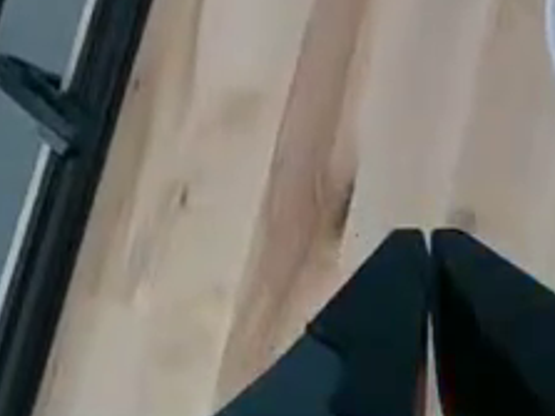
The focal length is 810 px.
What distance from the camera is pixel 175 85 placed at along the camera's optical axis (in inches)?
16.40

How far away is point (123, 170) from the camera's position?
16.58 inches

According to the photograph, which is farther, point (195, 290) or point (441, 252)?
point (195, 290)

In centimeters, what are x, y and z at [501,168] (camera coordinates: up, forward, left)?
(1.6, 32.5, -9.3)

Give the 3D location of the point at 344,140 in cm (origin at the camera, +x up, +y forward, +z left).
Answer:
(3.1, 36.3, -3.1)

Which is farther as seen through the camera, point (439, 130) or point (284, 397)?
point (439, 130)

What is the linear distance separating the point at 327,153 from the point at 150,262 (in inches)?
4.06

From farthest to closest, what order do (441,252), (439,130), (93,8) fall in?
(93,8) → (439,130) → (441,252)

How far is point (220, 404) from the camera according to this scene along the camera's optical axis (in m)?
0.365

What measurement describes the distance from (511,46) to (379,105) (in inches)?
2.52

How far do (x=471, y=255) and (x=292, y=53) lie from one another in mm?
302

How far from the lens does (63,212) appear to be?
1.366ft

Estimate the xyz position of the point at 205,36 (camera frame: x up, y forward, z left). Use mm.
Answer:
(89, 414, 36)

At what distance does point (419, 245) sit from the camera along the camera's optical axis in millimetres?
99

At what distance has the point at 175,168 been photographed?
406 millimetres

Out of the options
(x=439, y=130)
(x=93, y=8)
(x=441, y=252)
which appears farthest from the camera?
(x=93, y=8)

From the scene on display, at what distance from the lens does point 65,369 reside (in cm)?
41.0

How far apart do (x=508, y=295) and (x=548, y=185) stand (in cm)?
24.7

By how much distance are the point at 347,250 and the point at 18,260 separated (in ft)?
0.558

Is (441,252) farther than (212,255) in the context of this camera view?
No

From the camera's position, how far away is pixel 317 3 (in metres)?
0.385

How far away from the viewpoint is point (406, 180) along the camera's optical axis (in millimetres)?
344

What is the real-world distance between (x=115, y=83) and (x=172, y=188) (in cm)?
6.8
